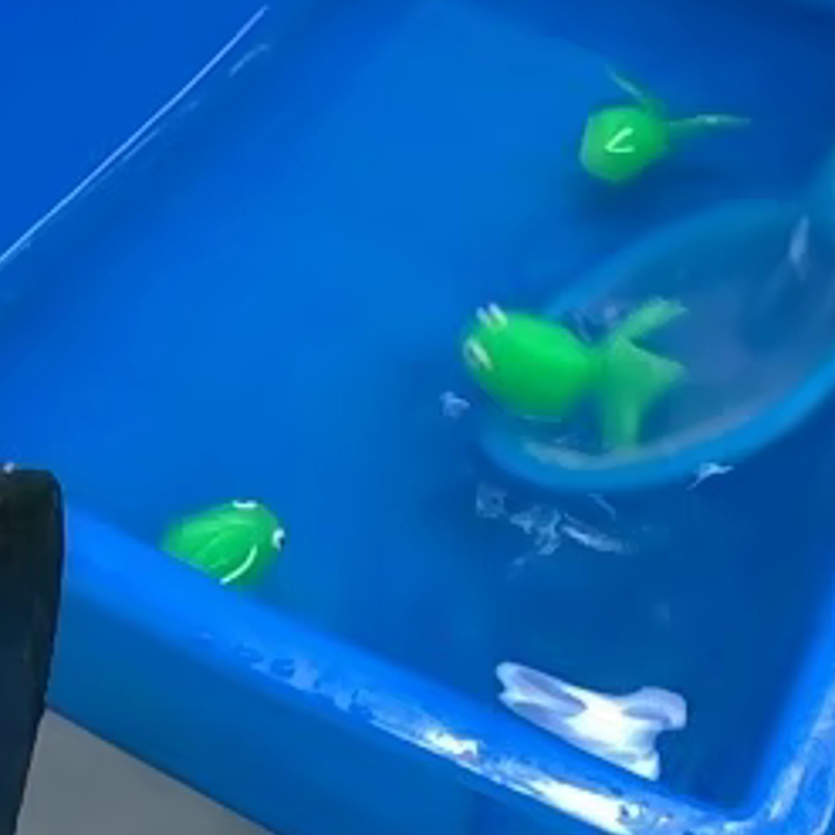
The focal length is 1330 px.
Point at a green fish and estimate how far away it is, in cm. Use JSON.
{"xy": [529, 360], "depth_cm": 24.3}
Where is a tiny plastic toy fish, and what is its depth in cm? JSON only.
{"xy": [627, 136], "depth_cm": 29.7}
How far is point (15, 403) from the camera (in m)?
0.259
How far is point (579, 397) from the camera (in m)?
0.247
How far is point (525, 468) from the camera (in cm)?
24.4
